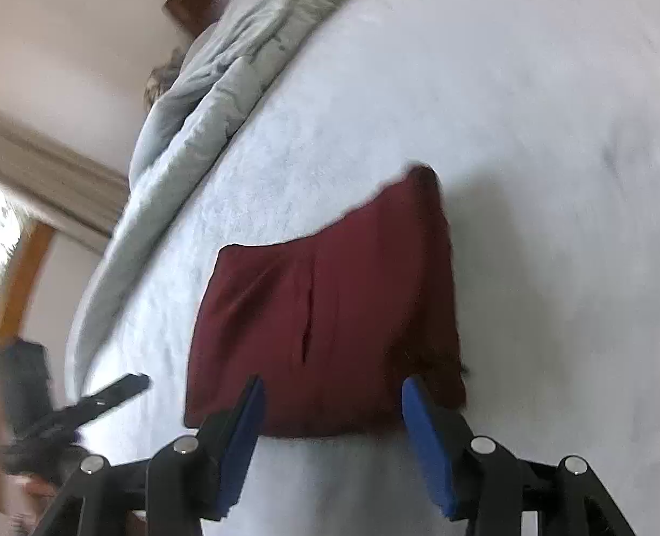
From the viewpoint of this photo, the spot at pixel column 392, row 59 is 510 millimeters away.
The spot at pixel column 289, row 154 sits 576 millimeters from the camera.
Comparing the spot at pixel column 203, row 402 with the spot at pixel column 293, row 358, the object at greater depth is the spot at pixel column 203, row 402.
